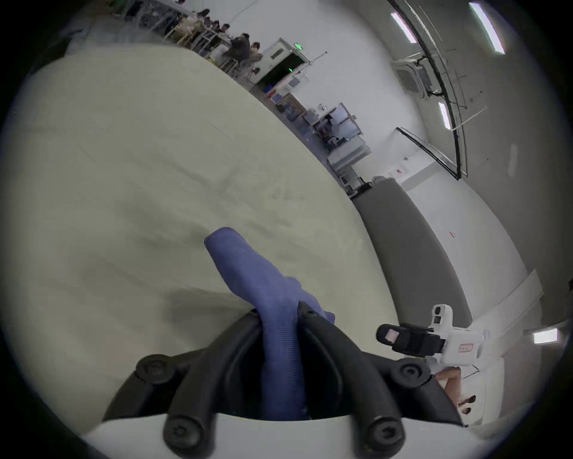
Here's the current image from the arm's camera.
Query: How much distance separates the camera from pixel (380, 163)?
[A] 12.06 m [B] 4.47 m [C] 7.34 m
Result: C
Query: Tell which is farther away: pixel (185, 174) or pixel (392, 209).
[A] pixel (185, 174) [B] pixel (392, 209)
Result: B
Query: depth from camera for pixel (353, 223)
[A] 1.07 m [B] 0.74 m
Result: A
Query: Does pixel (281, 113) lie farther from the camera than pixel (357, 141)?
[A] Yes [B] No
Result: B
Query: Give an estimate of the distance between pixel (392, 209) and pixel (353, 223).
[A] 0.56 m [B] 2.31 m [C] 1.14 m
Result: A
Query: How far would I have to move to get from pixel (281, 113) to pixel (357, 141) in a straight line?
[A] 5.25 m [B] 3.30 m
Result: B
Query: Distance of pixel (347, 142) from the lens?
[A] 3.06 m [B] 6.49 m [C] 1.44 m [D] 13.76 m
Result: B
